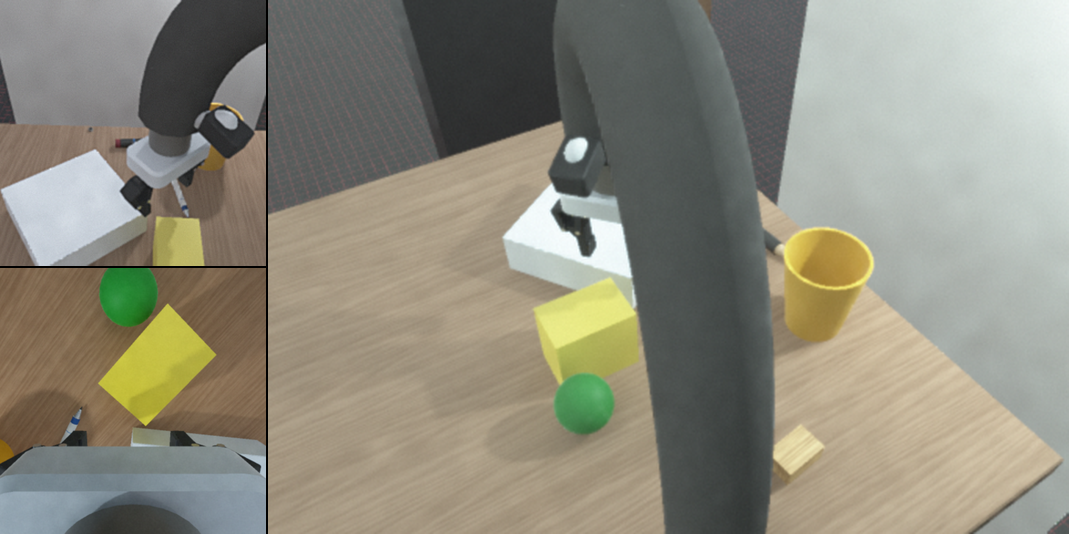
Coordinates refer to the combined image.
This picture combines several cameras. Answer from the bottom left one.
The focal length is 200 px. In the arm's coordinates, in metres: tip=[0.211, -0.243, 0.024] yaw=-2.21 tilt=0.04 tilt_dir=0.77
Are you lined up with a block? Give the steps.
Block: pixel (157, 365)
Spot straight below the gripper: (130, 408)
Error right in the picture ≈ 0.023 m
Error up in the picture ≈ 0.056 m
Picture right, in the arm's axes = (cos(yaw), sin(yaw)) = (cos(-2.21), sin(-2.21)) = (-0.597, -0.803)
Picture up, in the arm's axes = (-sin(yaw), cos(yaw)) = (0.803, -0.597)
Move = error right × picture right + error up × picture up = 0.023 × (-0.597, -0.803) + 0.056 × (0.803, -0.597) = (0.031, -0.052) m
Target = tip + move = (0.211, -0.243) + (0.031, -0.052) = (0.242, -0.295) m
Length of the move = √(0.031² + (-0.052)²) = 0.061 m
Lined up (within 0.02 m)? 0.061 ≥ 0.02, so no
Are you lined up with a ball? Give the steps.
Ball: pixel (128, 294)
Spot straight below the gripper: (130, 408)
Error right in the picture ≈ -0.001 m
Error up in the picture ≈ 0.114 m
Picture right, in the arm's axes = (cos(yaw), sin(yaw)) = (cos(-2.21), sin(-2.21)) = (-0.597, -0.803)
Picture up, in the arm's axes = (-sin(yaw), cos(yaw)) = (0.803, -0.597)
Move = error right × picture right + error up × picture up = -0.001 × (-0.597, -0.803) + 0.114 × (0.803, -0.597) = (0.092, -0.067) m
Target = tip + move = (0.211, -0.243) + (0.092, -0.067) = (0.303, -0.310) m
Length of the move = √(0.092² + (-0.067)²) = 0.114 m
Lined up (within 0.02 m)? 0.114 ≥ 0.02, so no
